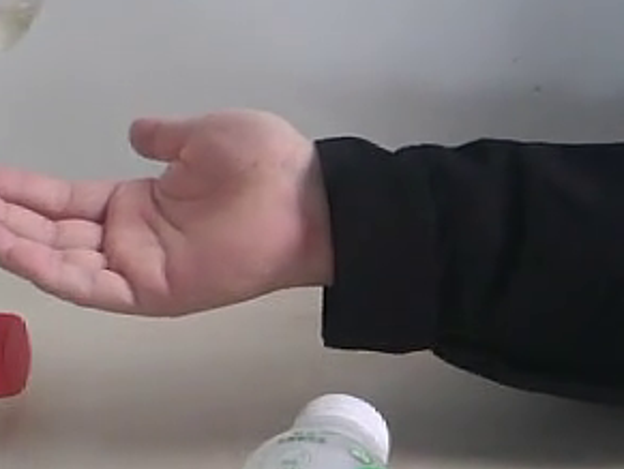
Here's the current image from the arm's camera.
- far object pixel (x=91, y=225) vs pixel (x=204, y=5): pixel (x=204, y=5)
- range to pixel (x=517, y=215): 15.5 in
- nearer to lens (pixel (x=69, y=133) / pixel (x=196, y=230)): pixel (x=196, y=230)
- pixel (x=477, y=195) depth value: 15.5 in
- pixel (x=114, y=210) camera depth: 16.7 in
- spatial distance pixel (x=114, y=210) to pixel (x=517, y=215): 6.3 in
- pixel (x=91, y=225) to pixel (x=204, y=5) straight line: 10.3 in
